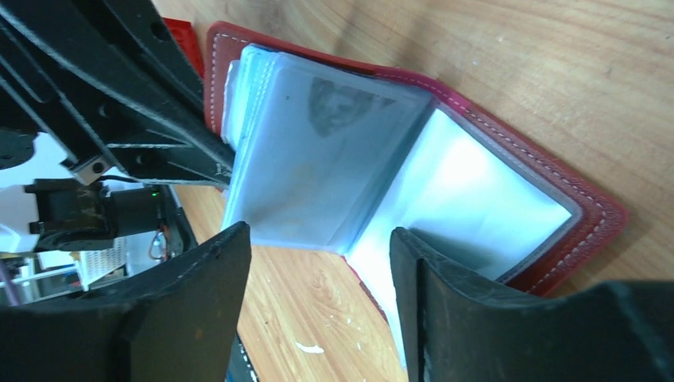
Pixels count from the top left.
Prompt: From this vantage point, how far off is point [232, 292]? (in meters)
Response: 0.127 m.

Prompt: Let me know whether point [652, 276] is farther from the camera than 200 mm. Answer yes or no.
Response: No.

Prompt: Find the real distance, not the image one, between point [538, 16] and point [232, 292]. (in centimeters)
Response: 13.7 cm.

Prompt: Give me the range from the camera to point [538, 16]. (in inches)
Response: 4.0 in.

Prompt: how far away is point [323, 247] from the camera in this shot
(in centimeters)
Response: 16.5 cm.

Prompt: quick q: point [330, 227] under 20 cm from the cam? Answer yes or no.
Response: Yes.

